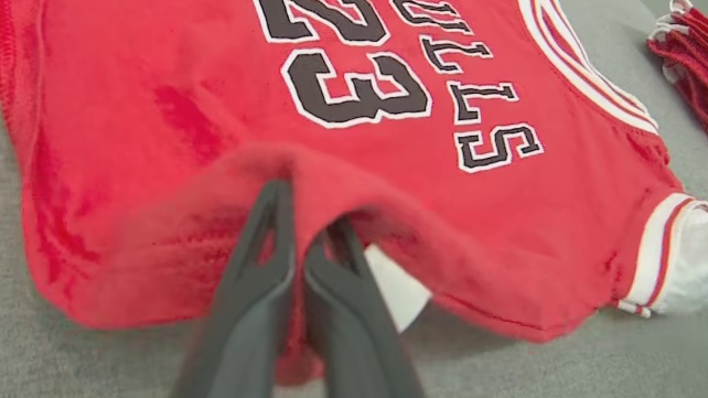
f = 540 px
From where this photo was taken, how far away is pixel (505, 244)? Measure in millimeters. 269
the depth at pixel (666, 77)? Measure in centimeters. 51.5
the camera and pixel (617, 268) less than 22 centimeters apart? no
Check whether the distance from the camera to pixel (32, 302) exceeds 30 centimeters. no
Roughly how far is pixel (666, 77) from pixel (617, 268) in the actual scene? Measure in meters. 0.299
